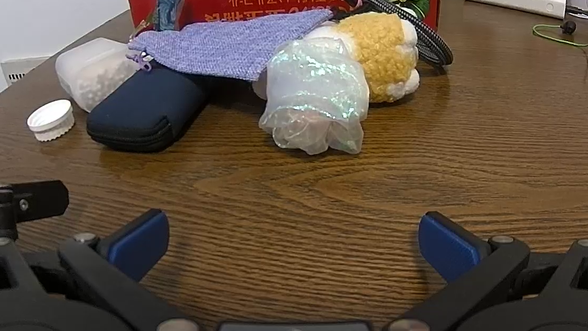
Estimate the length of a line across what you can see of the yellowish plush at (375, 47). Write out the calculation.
Actual size ≈ 6.6 cm
Edges: (347, 18), (416, 88)
Size in pixels = √((416 − 347)² + (88 − 18)²) = 98 px
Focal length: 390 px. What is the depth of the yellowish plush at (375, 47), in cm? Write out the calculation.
Depth = focal length × actual size ÷ size in pixels = 390 × 6.6 ÷ 98 = 26.3 cm
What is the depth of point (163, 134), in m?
0.239
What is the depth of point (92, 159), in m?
0.244
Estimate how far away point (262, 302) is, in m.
0.147
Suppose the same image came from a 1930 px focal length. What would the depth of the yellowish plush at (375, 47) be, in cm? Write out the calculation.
Depth = focal length × actual size ÷ size in pixels = 1930 × 6.6 ÷ 98 = 130.0 cm
